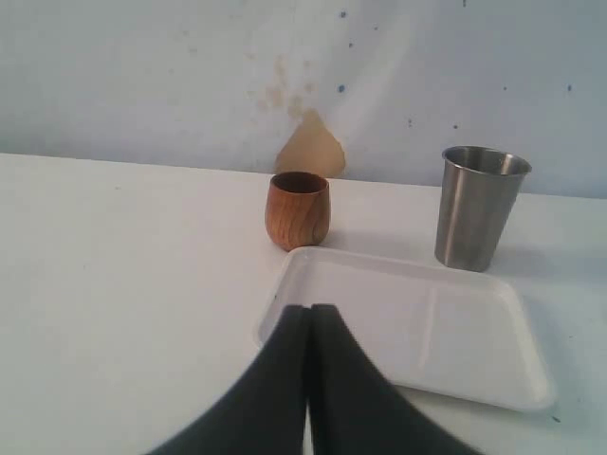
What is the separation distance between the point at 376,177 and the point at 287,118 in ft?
0.575

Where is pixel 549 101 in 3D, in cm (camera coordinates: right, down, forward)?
(35.7, -15.1, 67.9)

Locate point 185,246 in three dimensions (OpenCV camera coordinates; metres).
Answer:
(-0.132, 0.046, 0.529)

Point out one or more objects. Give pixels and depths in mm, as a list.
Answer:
- wooden cup (299, 209): 489 mm
- tray (427, 321): 423 mm

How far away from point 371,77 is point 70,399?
1.817 feet

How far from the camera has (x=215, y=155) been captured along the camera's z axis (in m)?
0.792

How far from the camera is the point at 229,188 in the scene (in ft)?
2.264

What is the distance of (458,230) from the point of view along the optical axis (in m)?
0.479

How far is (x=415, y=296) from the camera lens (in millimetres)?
456

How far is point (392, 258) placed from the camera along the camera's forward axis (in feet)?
1.631

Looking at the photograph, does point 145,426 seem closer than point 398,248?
Yes

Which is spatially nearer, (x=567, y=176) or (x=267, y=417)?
(x=267, y=417)

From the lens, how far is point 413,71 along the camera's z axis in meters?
0.680

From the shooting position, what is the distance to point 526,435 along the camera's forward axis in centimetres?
32.0

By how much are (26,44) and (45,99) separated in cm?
8.7

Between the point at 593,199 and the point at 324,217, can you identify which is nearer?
the point at 324,217

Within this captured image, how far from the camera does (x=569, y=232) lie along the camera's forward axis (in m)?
0.612

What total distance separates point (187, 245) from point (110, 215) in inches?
4.91
